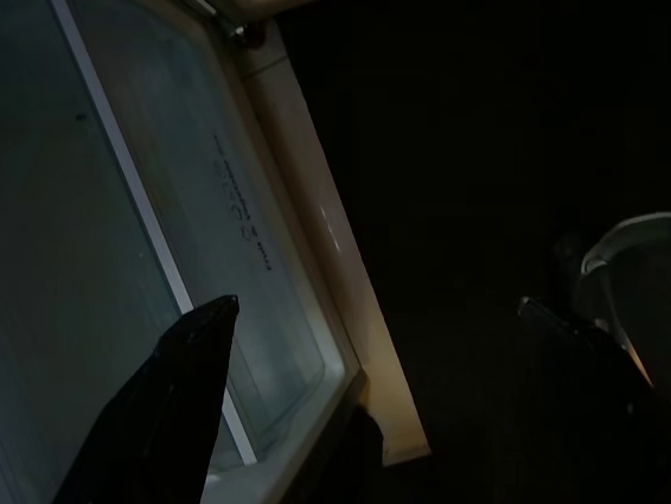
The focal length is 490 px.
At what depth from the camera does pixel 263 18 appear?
0.615 meters

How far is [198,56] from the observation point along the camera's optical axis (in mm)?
551

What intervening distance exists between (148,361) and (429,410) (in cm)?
65.3

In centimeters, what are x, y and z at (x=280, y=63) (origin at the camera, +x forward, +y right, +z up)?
(64.6, -7.3, 24.9)

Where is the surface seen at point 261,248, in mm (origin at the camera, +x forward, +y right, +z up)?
(543, -82, 4)

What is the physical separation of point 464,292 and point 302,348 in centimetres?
26.5

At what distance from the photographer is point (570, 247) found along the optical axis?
2.111ft

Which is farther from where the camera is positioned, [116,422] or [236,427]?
[236,427]

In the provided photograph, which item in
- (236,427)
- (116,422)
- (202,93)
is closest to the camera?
(116,422)

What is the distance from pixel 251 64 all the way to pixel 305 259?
27.0 centimetres

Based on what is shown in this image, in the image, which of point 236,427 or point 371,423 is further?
point 371,423

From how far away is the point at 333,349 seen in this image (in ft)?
1.916

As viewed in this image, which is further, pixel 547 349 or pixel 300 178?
pixel 300 178

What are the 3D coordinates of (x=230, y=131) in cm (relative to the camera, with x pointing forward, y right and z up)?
(56.1, -12.0, 13.9)

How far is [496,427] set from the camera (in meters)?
0.662

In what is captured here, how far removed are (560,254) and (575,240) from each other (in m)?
0.028

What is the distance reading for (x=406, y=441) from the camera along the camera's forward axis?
26.33 inches

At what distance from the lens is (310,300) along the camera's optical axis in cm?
58.2

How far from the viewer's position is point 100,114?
36.5 cm

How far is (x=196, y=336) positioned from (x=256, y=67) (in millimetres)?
619

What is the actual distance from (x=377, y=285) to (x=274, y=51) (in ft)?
1.155

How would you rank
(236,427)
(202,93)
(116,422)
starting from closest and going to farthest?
(116,422) < (236,427) < (202,93)

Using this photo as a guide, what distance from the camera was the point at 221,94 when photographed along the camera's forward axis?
568 millimetres
